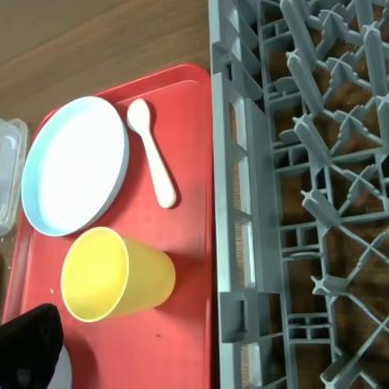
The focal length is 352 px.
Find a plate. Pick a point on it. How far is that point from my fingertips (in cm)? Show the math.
Where the fingertips would meet: at (227, 322), depth ≈ 9.5 cm
Plate: at (80, 162), depth ≈ 45.6 cm
Ahead = object depth - fingertip depth = 45.6 - 9.5 = 36.1 cm
Right of the fingertips ≈ -19.2 cm
Down from the fingertips ≈ -7.5 cm
Total distance = √(ahead² + right² + down²) = √(36.1² + (-19.2)² + (-7.5)²) = 41.6 cm
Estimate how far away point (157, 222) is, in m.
0.377
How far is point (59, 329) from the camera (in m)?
0.095
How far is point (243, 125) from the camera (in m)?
0.284
